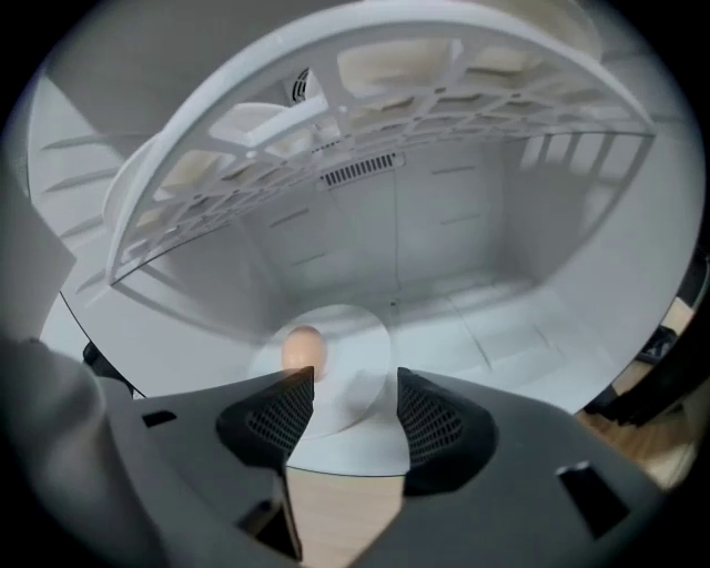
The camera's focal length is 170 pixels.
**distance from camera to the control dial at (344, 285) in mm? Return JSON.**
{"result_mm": null}

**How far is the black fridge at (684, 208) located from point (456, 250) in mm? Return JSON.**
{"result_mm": null}

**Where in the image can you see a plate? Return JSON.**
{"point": [354, 357]}

